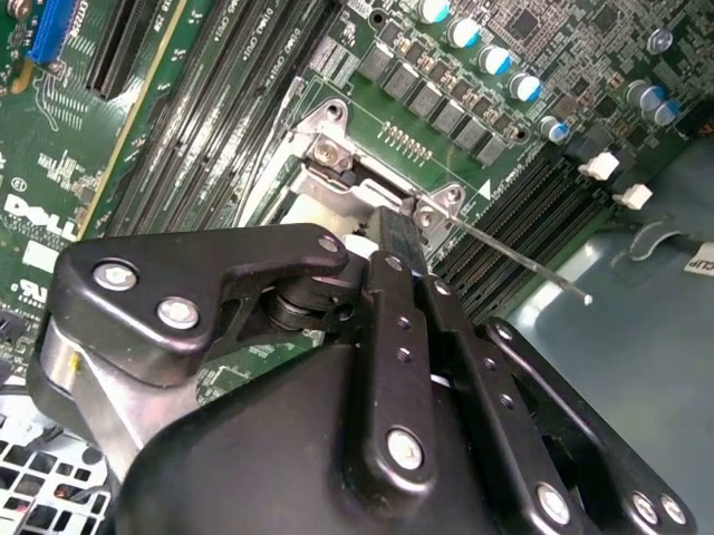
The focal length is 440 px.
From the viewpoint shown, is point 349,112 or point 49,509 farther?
point 49,509

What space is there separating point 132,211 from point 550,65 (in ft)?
0.523

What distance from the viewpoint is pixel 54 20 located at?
0.424 feet

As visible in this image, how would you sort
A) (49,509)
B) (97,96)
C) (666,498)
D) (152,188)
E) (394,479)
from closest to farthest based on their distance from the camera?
(394,479) → (666,498) → (97,96) → (152,188) → (49,509)

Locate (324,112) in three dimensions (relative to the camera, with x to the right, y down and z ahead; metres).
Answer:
(-0.011, -0.053, 0.154)

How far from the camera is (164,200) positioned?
16.5 cm

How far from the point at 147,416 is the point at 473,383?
58 mm

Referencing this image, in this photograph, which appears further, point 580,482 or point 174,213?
point 174,213

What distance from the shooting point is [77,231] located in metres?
0.174

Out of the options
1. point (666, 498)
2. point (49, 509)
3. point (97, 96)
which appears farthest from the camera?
point (49, 509)

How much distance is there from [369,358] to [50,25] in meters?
0.137

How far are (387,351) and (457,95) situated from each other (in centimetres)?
10.8

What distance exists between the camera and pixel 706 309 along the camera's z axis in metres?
0.140

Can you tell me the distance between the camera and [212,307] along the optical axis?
74 mm

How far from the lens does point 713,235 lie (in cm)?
15.0

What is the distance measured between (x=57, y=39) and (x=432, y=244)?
14.7 cm

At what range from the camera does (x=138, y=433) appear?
0.062 meters

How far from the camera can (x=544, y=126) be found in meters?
0.158

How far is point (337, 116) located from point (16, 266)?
0.146 m

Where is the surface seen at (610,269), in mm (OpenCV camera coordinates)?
(104, 2, 180)

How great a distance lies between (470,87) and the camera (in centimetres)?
15.2

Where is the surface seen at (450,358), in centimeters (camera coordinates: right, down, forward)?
(2.1, 2.1, 9.9)

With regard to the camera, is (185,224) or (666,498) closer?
(666,498)
